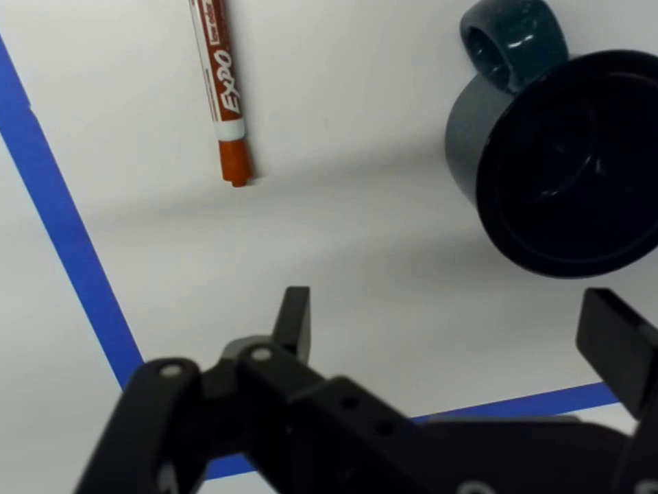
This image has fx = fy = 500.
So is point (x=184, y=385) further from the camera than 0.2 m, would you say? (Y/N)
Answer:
N
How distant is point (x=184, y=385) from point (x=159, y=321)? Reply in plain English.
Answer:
About 0.258 m.
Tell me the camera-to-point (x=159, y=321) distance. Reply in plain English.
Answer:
Around 0.346 m.
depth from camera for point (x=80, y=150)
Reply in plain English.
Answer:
Maybe 0.298 m.
